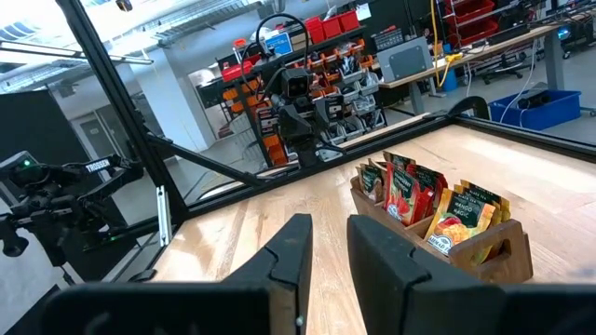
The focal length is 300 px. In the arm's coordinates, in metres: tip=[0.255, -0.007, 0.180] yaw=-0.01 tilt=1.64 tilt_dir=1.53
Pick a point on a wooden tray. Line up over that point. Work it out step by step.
Wooden tray: at (506, 269)
Going straight down, the gripper lands: below the picture
Error right in the picture ≈ 0.123 m
Error up in the picture ≈ 0.129 m
Picture right, in the arm's axes = (cos(yaw), sin(yaw)) = (cos(-0.01), sin(-0.01)) = (1.000, -0.010)
Picture up, in the arm's axes = (-sin(yaw), cos(yaw)) = (0.010, 1.000)
Move = error right * picture right + error up * picture up = 0.123 * (1.000, -0.010) + 0.129 * (0.010, 1.000) = (0.124, 0.128) m
Goal = tip + move = (0.255, -0.007) + (0.124, 0.128) = (0.379, 0.121) m
Length of the move = sqrt(0.124^2 + 0.128^2) = 0.178 m
Lined up before the move (within 0.02 m)? 0.178 >= 0.02, so no
